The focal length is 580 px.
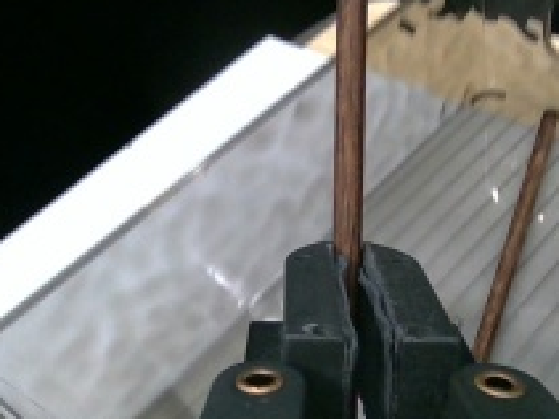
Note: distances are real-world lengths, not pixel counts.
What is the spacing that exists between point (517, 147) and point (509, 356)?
108 millimetres

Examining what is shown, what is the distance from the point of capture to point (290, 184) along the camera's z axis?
0.780 feet

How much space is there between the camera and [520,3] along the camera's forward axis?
0.255m

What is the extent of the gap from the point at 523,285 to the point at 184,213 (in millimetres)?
130

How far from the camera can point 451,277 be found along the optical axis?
8.92 inches

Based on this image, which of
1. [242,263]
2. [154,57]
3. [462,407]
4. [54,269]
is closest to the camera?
[462,407]

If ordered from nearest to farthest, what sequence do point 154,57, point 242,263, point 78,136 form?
point 242,263, point 78,136, point 154,57

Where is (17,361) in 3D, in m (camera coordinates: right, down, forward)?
(-0.084, 0.049, 0.181)

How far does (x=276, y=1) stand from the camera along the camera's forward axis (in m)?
0.850

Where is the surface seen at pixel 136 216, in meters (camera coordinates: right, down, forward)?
(-0.048, 0.003, 0.196)

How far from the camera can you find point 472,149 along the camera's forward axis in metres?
0.271

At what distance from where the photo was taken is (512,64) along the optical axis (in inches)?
10.93

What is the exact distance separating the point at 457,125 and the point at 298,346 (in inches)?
9.26

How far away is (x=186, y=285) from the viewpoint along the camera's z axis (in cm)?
22.2

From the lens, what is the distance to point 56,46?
63.8 cm

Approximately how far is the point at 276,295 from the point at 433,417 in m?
0.177

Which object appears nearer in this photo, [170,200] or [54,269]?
[170,200]

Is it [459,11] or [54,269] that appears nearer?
[459,11]

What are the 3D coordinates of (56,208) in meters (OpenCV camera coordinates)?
(-0.131, 0.000, 0.342)

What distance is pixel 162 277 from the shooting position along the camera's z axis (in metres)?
0.213

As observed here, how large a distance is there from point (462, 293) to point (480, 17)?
13.5 cm

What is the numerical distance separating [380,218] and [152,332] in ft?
0.364

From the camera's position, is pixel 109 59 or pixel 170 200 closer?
pixel 170 200
